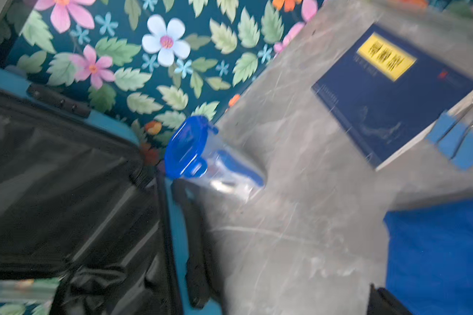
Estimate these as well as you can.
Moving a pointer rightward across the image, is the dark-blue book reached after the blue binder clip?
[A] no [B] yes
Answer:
A
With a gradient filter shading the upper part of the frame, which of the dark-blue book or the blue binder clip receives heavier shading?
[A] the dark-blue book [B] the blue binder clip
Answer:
A
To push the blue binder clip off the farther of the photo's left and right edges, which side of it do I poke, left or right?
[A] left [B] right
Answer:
B
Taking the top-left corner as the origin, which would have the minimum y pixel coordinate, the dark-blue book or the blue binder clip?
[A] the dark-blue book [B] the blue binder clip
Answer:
A
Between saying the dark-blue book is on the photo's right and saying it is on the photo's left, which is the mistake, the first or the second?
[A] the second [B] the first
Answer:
A
